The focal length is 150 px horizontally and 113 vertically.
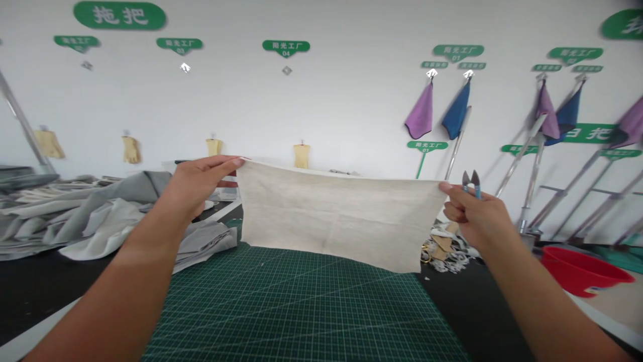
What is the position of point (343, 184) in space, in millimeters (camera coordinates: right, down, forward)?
(49, 11, 298)

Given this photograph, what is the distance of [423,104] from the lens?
1128mm

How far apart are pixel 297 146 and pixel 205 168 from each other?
1136 mm

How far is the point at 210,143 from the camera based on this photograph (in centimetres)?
134.4

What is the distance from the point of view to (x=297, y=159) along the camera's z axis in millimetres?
1368

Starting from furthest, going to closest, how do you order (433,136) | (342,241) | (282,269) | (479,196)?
1. (433,136)
2. (282,269)
3. (342,241)
4. (479,196)

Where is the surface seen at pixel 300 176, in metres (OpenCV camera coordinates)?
(-0.033, -0.007, 0.285)

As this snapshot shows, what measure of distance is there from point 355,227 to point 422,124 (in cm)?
130.6

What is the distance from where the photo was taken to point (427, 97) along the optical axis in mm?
1108

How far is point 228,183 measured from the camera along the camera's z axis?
0.947ft

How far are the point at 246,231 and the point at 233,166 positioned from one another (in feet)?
0.652

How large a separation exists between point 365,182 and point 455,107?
144.7cm

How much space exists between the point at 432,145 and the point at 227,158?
5.089 feet

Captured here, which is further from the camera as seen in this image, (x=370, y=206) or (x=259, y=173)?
(x=370, y=206)

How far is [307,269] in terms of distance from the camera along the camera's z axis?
1.303 ft

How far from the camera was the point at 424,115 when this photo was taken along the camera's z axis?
1.150 metres

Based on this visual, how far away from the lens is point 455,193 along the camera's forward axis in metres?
0.272

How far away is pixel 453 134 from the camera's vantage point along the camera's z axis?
4.011 feet

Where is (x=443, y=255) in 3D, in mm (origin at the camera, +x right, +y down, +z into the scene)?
(364, 290, 445)

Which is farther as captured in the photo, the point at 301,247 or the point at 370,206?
the point at 301,247

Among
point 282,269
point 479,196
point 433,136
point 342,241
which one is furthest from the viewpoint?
point 433,136

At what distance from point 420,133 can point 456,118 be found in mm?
292
